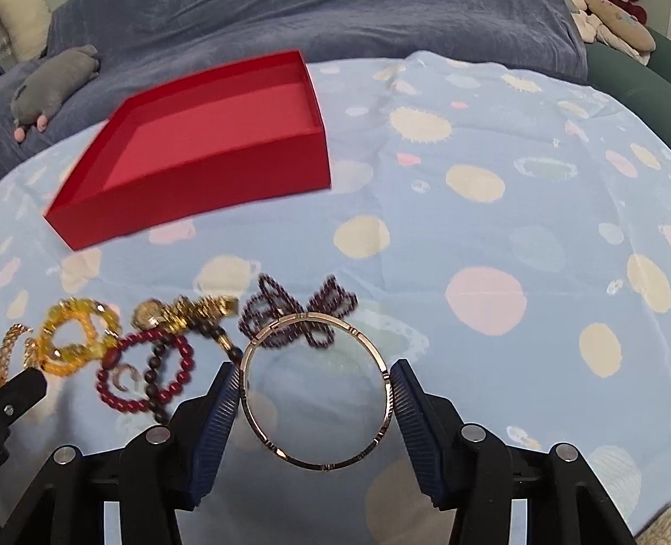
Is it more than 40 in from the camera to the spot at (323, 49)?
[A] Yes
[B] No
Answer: B
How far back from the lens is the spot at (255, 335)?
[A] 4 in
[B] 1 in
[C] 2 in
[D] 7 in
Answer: D
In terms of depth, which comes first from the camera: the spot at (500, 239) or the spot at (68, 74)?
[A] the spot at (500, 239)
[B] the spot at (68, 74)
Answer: A
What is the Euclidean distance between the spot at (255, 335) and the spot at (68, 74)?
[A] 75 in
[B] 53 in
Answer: B
